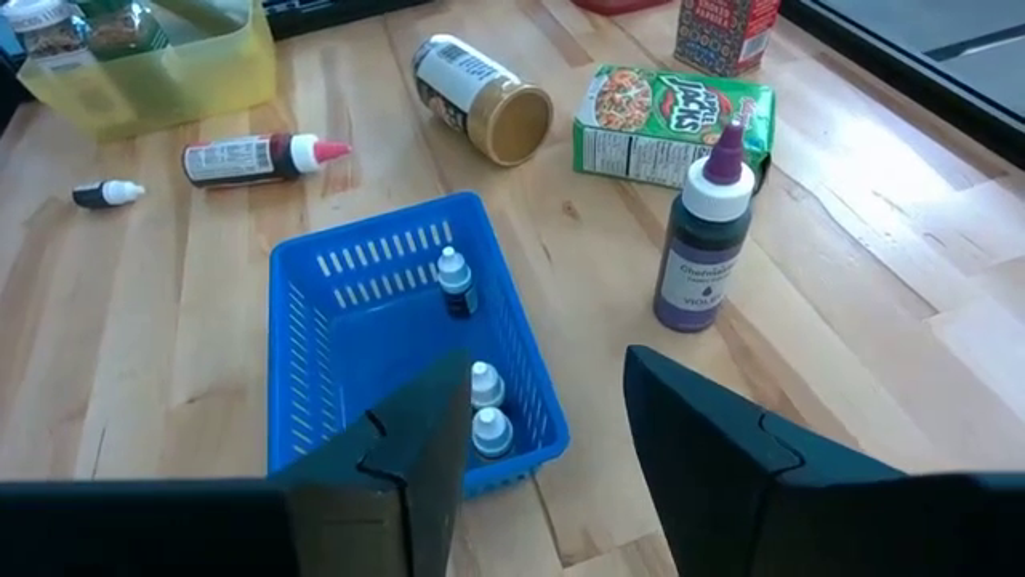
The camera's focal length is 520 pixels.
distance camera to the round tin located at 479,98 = 13.8 inches
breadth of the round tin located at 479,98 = 2.1 inches
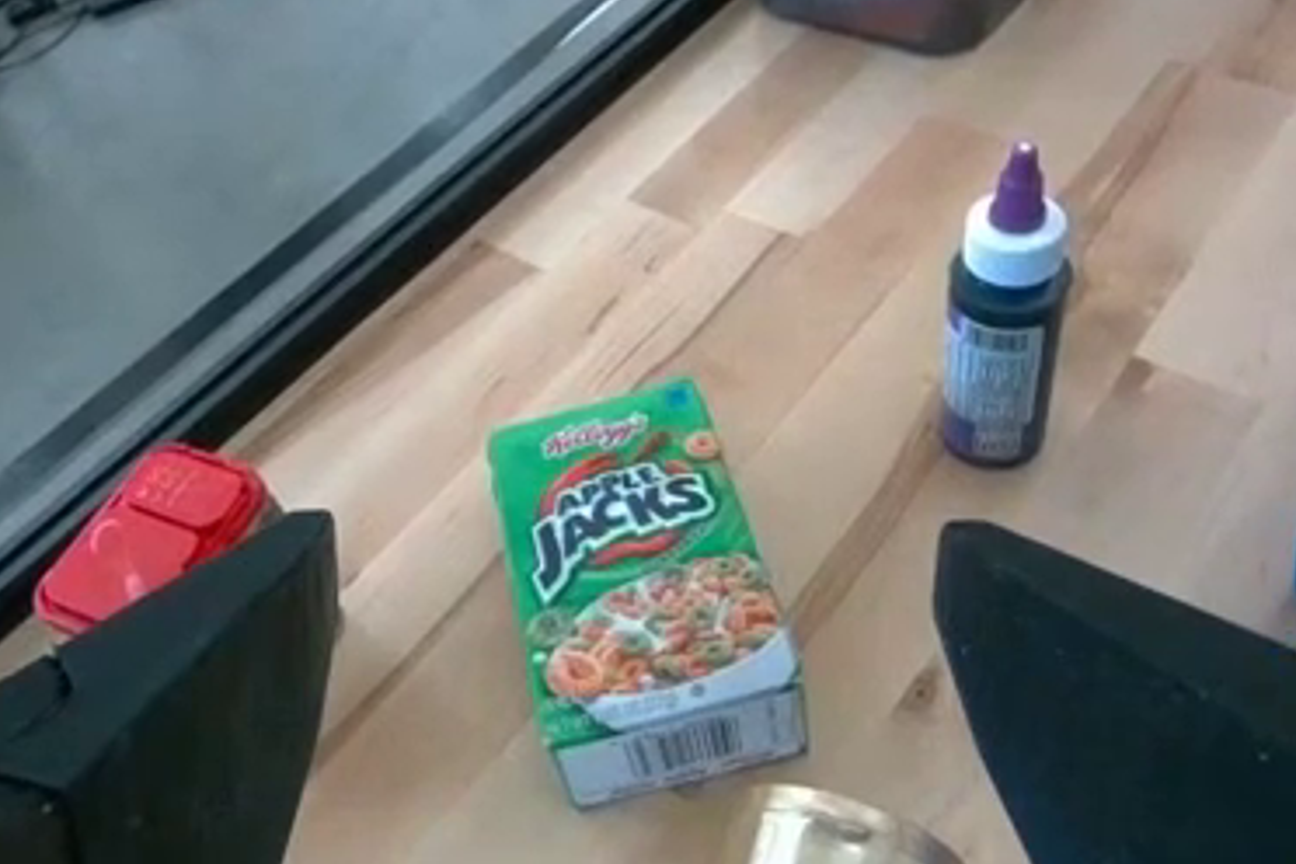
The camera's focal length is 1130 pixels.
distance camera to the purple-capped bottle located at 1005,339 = 13.2 inches
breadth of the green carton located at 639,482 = 2.9 inches
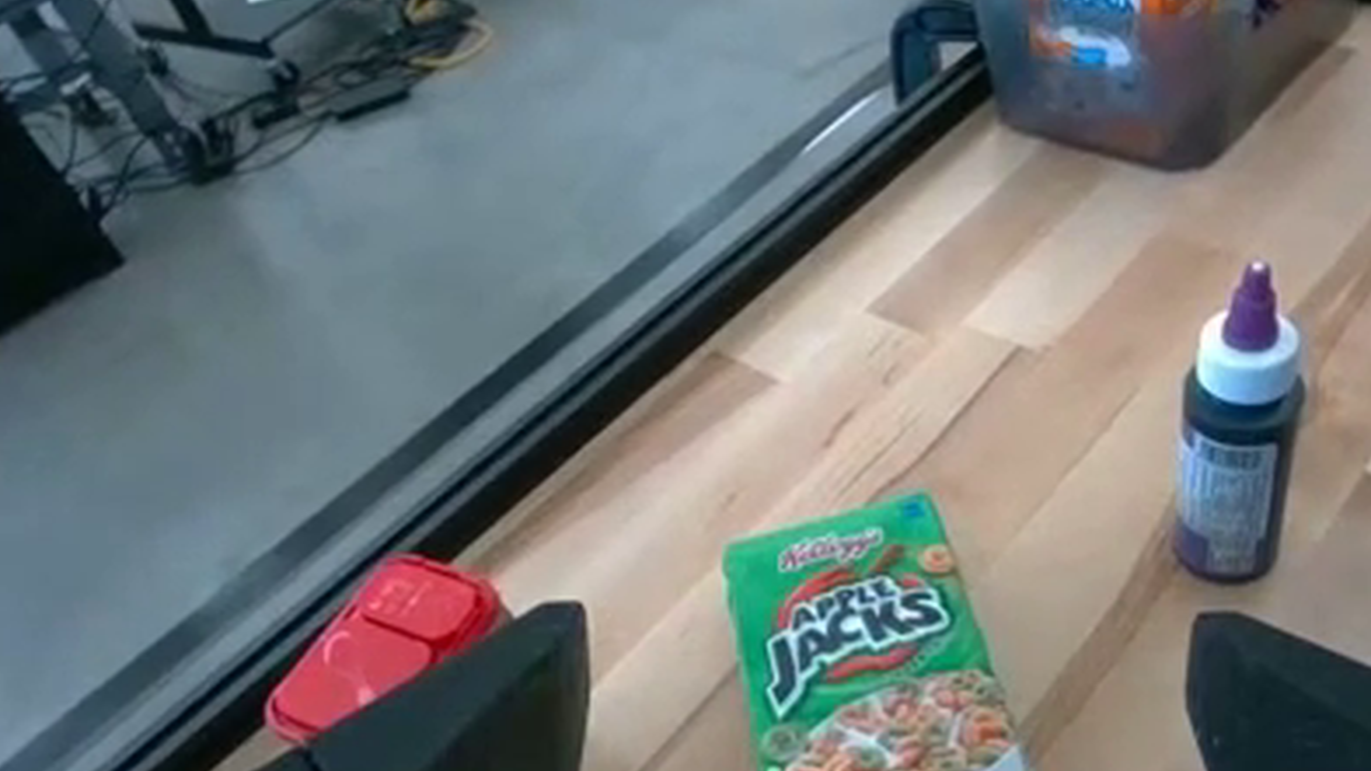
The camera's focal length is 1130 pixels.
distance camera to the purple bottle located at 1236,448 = 13.2 inches
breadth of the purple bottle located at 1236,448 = 1.3 inches
